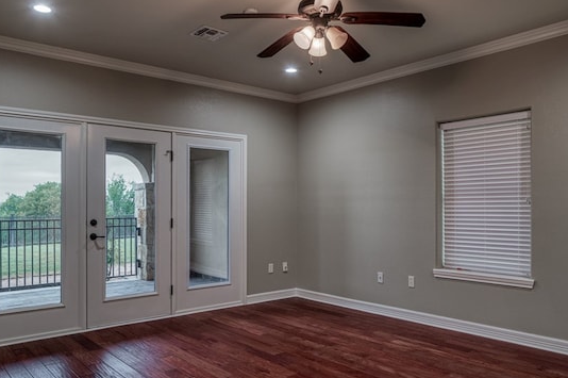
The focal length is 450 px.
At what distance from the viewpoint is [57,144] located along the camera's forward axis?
441 centimetres

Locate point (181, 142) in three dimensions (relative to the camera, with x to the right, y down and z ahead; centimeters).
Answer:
(-119, -54, 521)

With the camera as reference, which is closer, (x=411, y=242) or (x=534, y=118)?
(x=534, y=118)

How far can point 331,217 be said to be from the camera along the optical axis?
581 centimetres

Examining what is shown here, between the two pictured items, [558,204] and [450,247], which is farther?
[450,247]

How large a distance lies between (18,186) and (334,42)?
10.3 ft

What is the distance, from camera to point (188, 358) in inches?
146

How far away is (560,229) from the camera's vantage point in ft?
12.7

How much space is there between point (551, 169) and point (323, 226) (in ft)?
9.00

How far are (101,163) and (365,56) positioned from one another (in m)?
2.84

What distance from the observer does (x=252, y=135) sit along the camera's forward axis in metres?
5.89

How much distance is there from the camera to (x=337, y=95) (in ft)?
19.0

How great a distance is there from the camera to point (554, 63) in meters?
3.97

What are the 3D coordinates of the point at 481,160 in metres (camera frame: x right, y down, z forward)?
(1.95, -0.28, 4.47)

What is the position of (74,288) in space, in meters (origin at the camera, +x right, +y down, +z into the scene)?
(-2.08, 0.98, 4.42)

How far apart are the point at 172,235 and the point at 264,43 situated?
7.67 ft

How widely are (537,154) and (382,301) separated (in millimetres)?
2256

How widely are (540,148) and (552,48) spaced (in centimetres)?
87

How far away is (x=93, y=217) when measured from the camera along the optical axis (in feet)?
14.9

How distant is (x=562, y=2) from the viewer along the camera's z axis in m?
3.46

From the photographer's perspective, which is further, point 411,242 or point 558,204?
point 411,242
